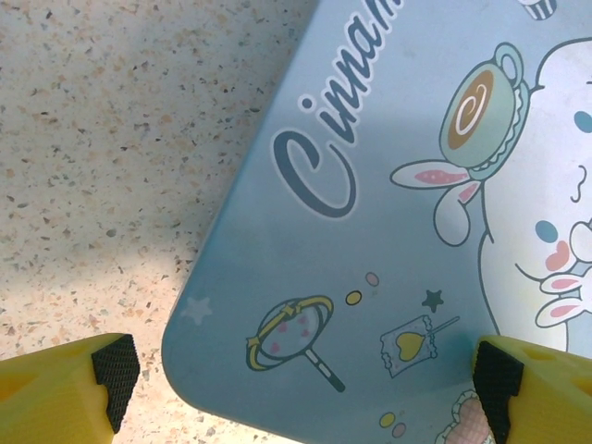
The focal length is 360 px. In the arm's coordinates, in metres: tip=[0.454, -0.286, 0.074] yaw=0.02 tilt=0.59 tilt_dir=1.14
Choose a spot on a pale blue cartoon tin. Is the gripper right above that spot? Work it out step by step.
Pale blue cartoon tin: at (403, 219)
Where the gripper would land: (300, 353)
Error right in the image ≈ 0.026 m
Error up in the image ≈ 0.034 m
Image right, in the arm's axes = (cos(yaw), sin(yaw)) = (cos(0.02), sin(0.02)) = (1.000, 0.020)
Image up, in the arm's axes = (-sin(yaw), cos(yaw)) = (-0.020, 1.000)
Move = error right * image right + error up * image up = 0.026 * (1.000, 0.020) + 0.034 * (-0.020, 1.000) = (0.025, 0.035) m
Goal = tip + move = (0.454, -0.286) + (0.025, 0.035) = (0.479, -0.251) m
Distance to move = sqrt(0.025^2 + 0.035^2) = 0.043 m
Lined up (within 0.02 m)? 0.043 >= 0.02, so no
